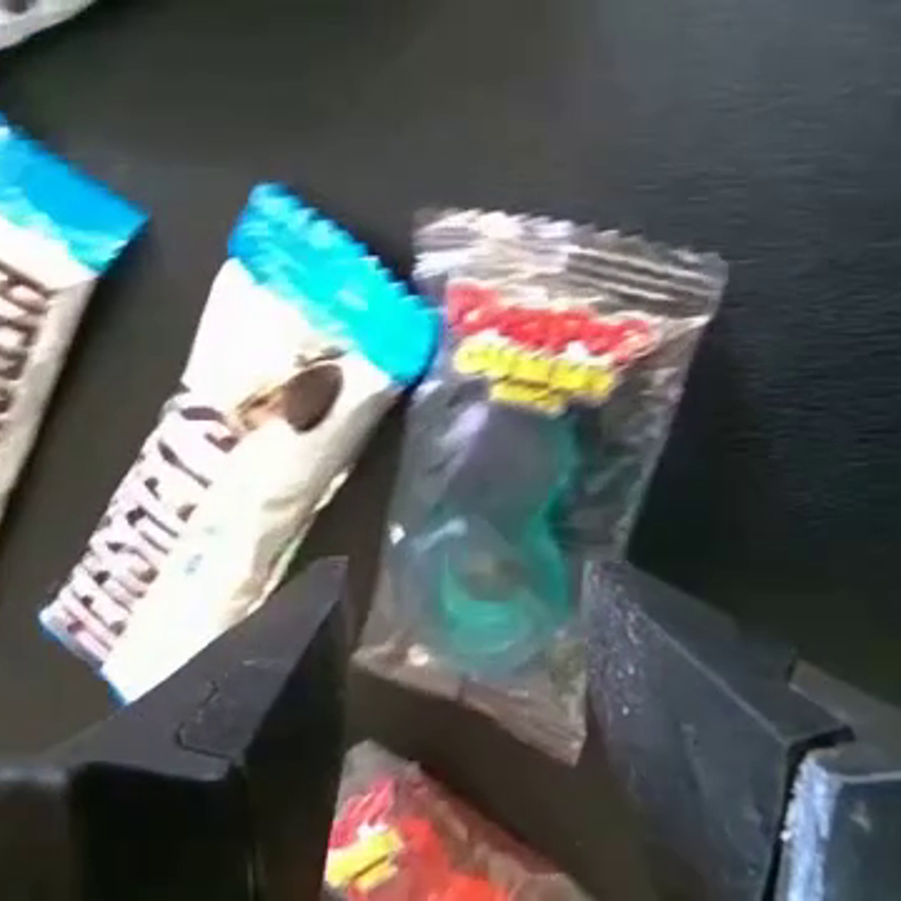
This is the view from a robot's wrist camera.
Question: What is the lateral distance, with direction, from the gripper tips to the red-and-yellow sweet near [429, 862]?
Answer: Left 6 mm.

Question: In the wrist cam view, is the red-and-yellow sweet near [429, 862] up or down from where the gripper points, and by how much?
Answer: Down 55 mm.

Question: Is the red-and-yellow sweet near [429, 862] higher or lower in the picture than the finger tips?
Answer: Lower.

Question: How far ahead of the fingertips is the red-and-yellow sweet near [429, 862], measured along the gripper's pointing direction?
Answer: 5 mm.

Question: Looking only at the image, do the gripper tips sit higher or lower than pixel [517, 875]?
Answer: Higher.

